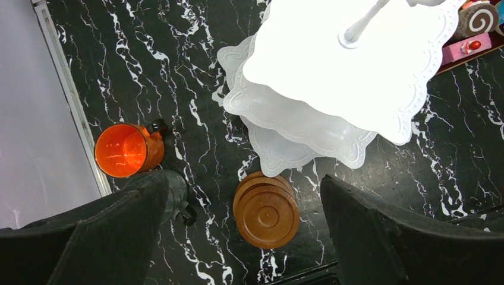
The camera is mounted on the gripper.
[request] lateral delta fingertips to the orange cup
Round it.
[reply] left 22 cm
[request] How far ahead of the fingertips is the orange cup, measured along the gripper's pointing direction? Round it.
[reply] around 22 cm
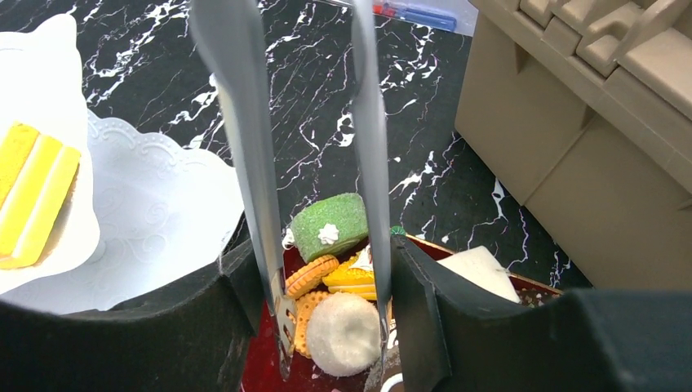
[request] lateral delta fingertips to the yellow pastry at (39, 162)
Round it.
[reply] left 15 cm
[request] How far ahead of the fingertips is the yellow pastry at (39, 162), measured along the gripper's pointing direction? Round it.
[reply] around 5 cm
